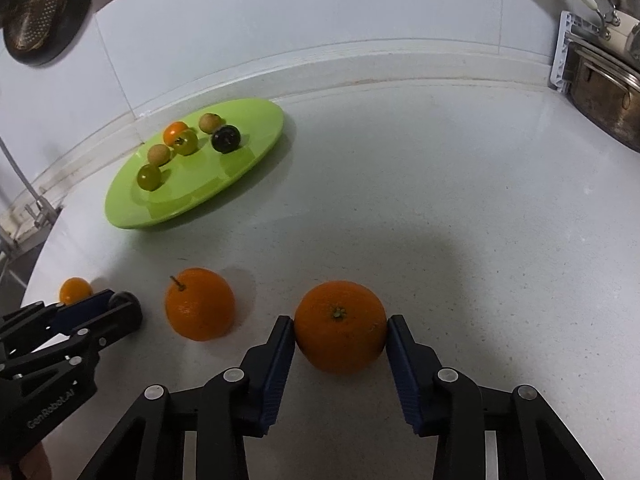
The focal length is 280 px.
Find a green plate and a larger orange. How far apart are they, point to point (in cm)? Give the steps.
Green plate: at (192, 178), depth ~ 23.5 cm
Larger orange: at (339, 321), depth ~ 10.1 cm
Difference across the image ~ 17.1 cm
Depth difference = 23.5 - 10.1 = 13.4 cm
Total distance = sqrt(difference across the image**2 + depth difference**2) = sqrt(17.1**2 + 13.4**2) = 21.7 cm
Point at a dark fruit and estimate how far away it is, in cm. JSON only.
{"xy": [227, 140], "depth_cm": 23.8}
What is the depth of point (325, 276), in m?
0.159
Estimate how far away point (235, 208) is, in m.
0.206
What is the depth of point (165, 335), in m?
0.144
